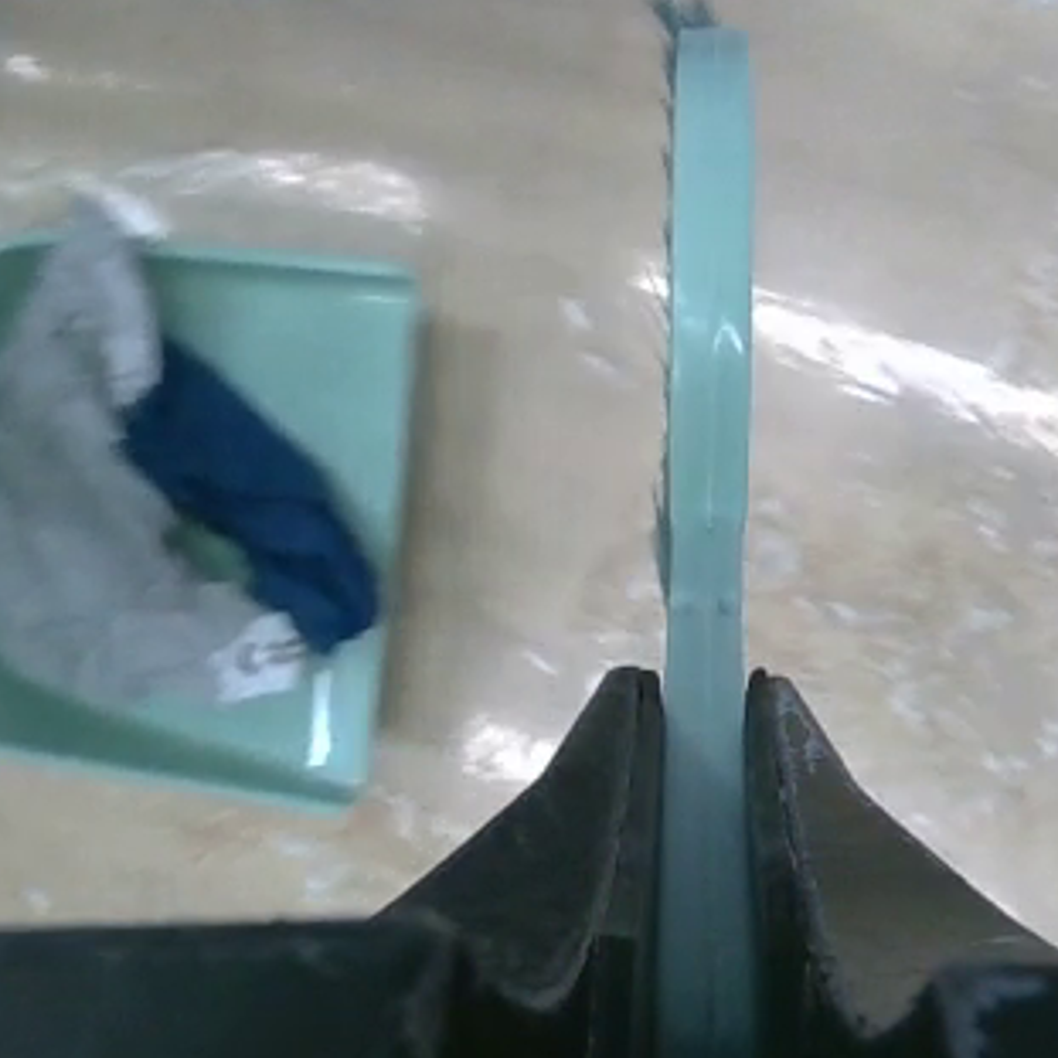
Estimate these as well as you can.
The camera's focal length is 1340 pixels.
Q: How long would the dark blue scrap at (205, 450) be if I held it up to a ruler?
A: Approximately 89 mm.
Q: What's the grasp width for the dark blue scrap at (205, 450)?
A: Approximately 31 mm.
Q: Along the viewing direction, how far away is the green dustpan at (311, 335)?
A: Approximately 375 mm.
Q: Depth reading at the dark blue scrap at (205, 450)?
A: Approximately 366 mm.
